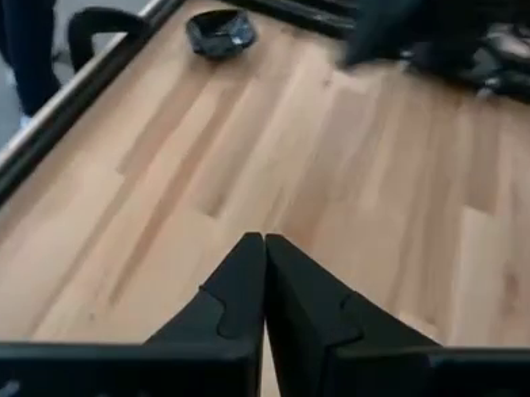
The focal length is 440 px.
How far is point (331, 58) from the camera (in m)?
0.578
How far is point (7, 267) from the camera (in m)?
0.369
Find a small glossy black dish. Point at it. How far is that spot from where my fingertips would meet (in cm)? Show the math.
Where the fingertips would meet: at (270, 258), depth ≈ 11.0 cm
Small glossy black dish: at (220, 31), depth ≈ 55.4 cm
Ahead = object depth - fingertip depth = 55.4 - 11.0 = 44.4 cm
Right of the fingertips ≈ -2.2 cm
Down from the fingertips ≈ -20.8 cm
Straight-line distance = √(ahead² + right² + down²) = √(44.4² + (-2.2)² + (-20.8)²) = 49.1 cm
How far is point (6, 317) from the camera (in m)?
0.344
